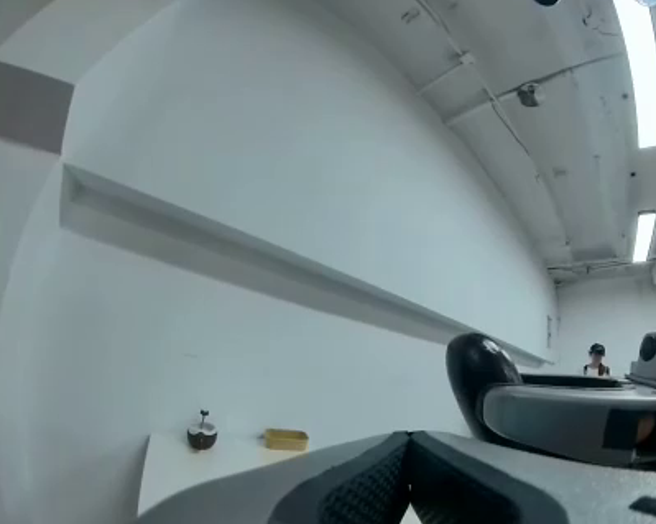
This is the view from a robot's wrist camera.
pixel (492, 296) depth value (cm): 180.8
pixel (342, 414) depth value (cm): 108.2
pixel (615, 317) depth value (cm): 231.7
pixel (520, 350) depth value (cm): 207.6
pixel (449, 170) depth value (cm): 179.3
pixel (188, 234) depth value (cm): 97.0
